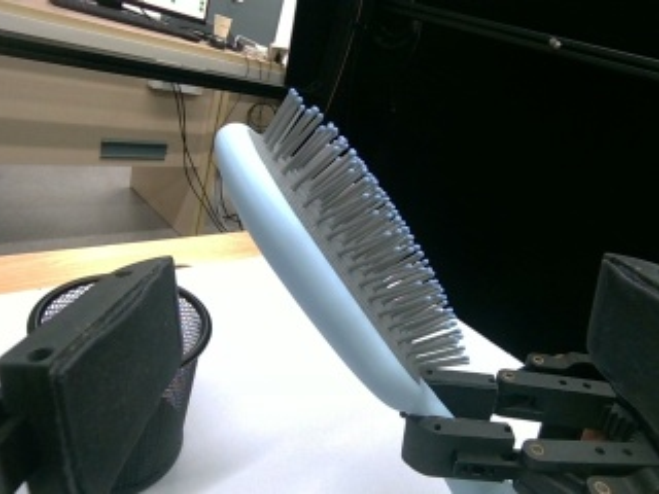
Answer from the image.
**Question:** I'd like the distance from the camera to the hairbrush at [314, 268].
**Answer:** Looks like 130mm.

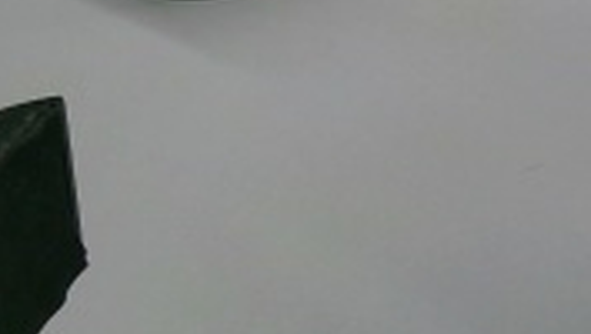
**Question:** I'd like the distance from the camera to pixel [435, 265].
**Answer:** Looks like 205mm.

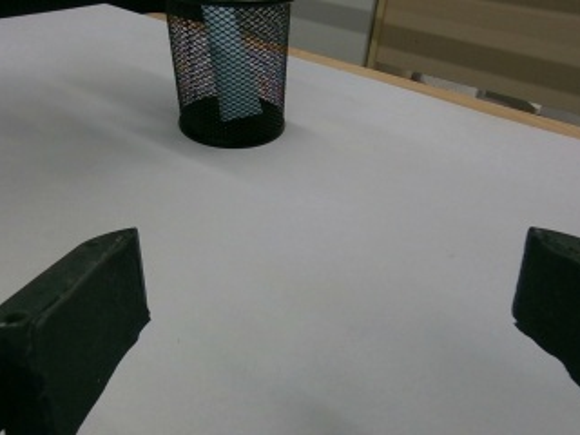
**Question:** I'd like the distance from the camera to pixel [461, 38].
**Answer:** Looks like 1275mm.

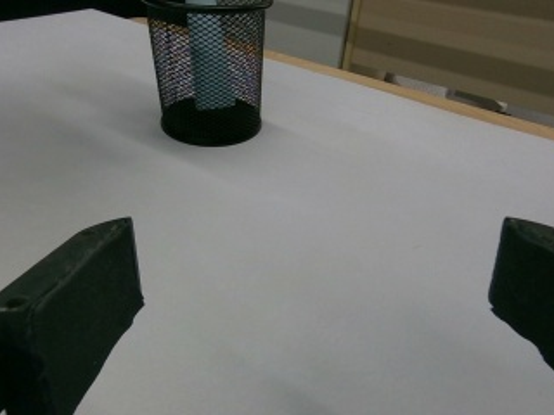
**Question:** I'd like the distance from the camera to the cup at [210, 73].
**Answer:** Looks like 257mm.

